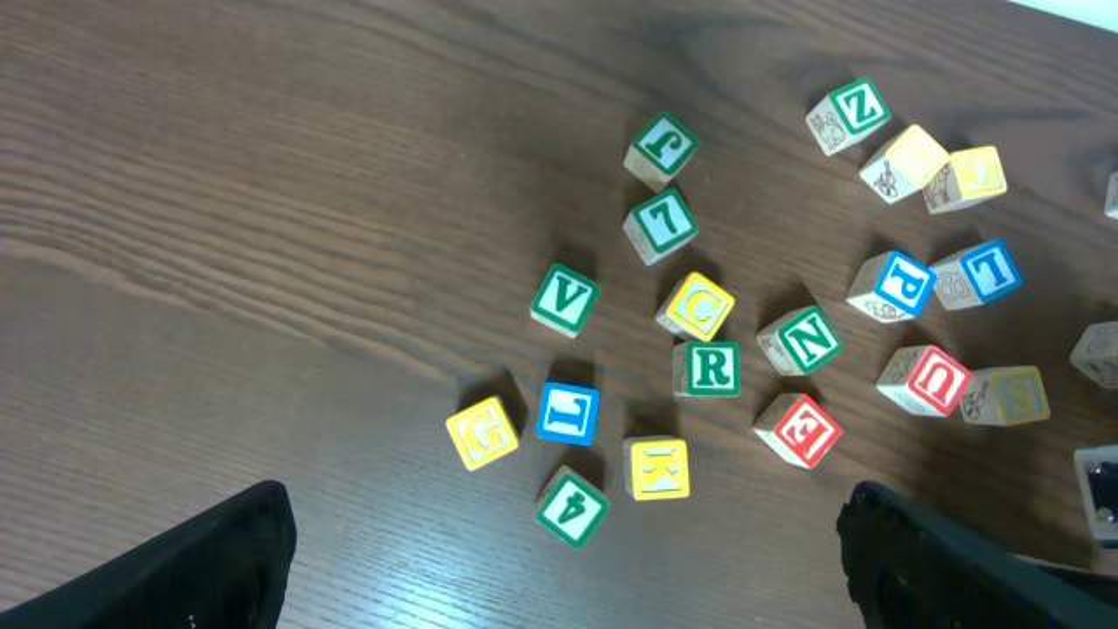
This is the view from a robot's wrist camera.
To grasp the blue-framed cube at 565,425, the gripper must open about 30 millimeters.
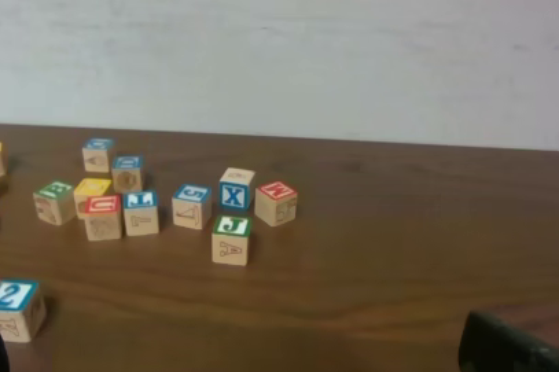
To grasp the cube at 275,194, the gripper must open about 38 millimeters.
